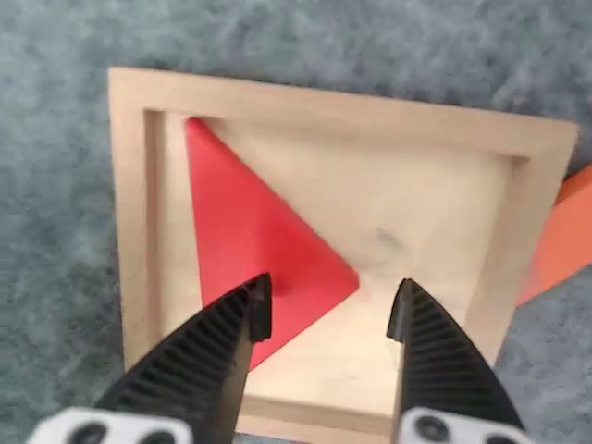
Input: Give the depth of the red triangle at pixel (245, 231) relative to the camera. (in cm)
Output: 13
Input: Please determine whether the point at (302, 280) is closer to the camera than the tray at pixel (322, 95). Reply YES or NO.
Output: NO.
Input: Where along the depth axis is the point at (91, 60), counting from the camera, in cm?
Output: 12
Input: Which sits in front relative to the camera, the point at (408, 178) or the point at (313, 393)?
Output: point at (408, 178)
